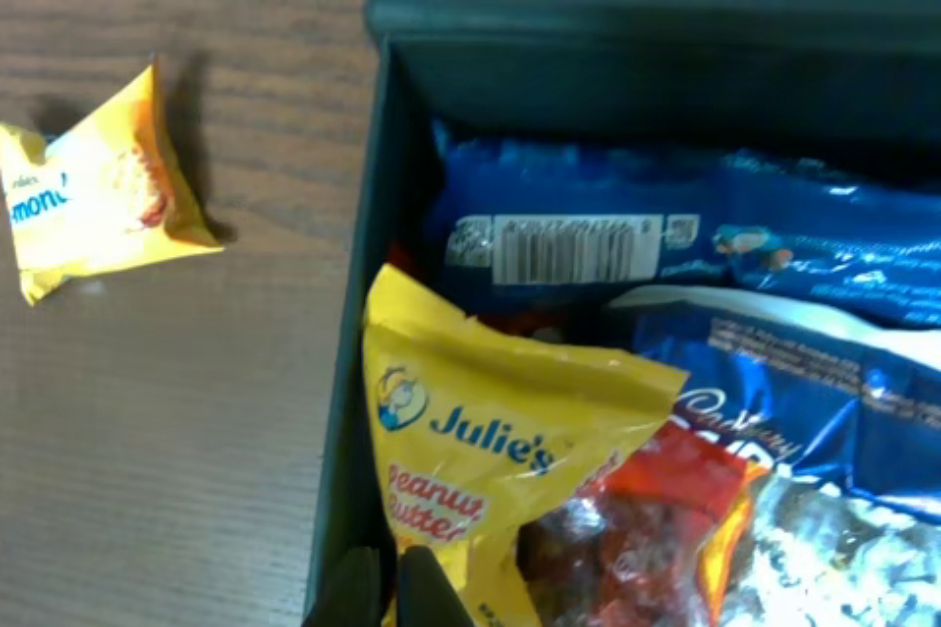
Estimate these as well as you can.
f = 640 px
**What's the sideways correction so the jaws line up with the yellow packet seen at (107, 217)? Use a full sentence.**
The horizontal offset in the image from the tool tip to the yellow packet seen at (107, 217) is 0.087 meters to the left.

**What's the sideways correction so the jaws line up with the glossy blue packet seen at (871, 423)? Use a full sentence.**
The horizontal offset in the image from the tool tip to the glossy blue packet seen at (871, 423) is 0.108 meters to the right.

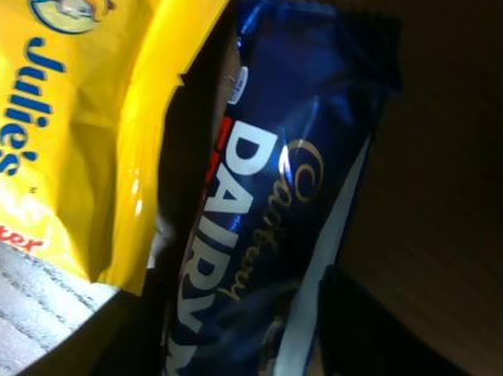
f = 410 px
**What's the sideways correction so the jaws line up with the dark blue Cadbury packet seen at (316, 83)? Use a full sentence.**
The horizontal offset in the image from the tool tip to the dark blue Cadbury packet is 0.014 meters to the right.

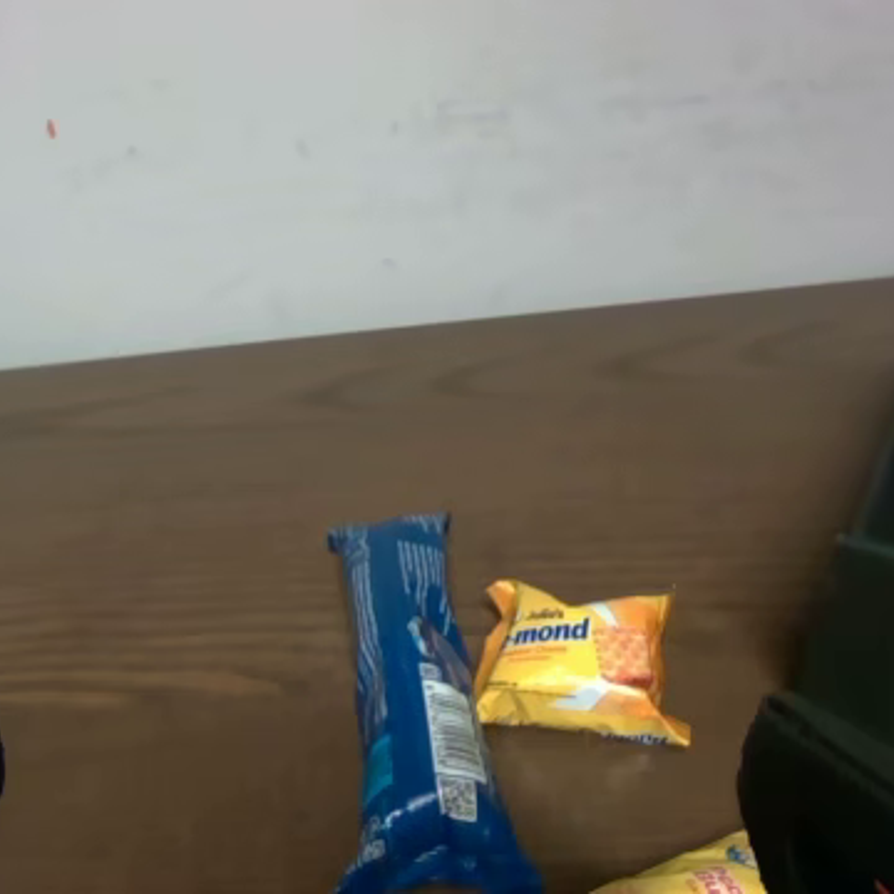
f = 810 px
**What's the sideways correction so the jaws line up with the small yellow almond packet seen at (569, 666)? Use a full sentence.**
The horizontal offset in the image from the tool tip to the small yellow almond packet seen at (569, 666) is 0.071 meters to the right.

